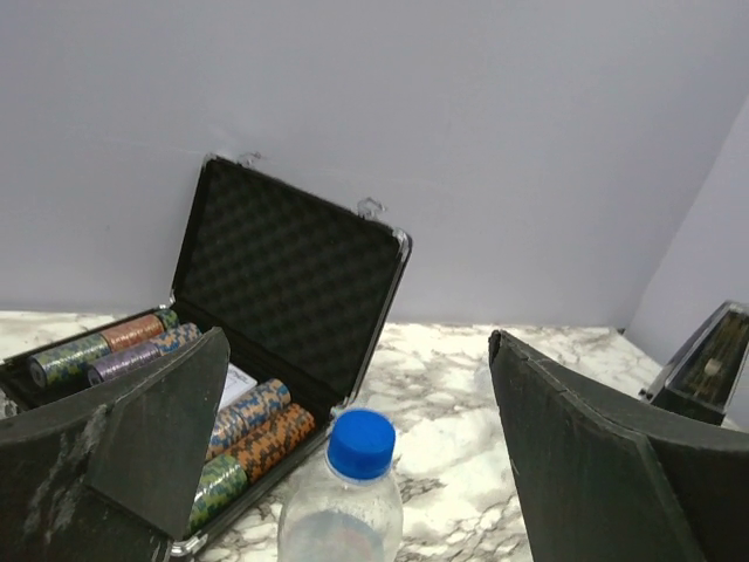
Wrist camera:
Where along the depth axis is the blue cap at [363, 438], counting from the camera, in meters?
about 0.214 m
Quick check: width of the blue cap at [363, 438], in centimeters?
about 2.9 cm
